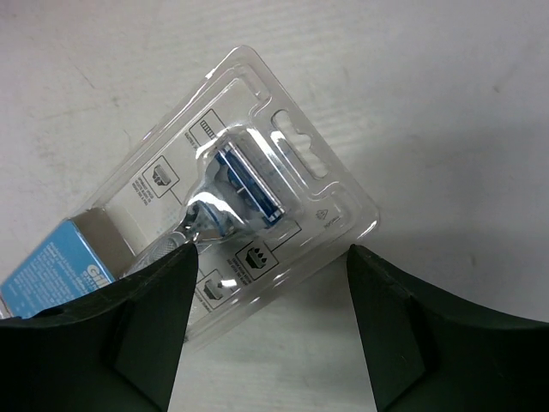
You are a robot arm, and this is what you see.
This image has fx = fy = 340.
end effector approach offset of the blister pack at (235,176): 1.0 in
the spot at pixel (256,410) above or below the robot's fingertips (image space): Below
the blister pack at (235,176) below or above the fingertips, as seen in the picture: Above
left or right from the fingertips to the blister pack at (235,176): Left
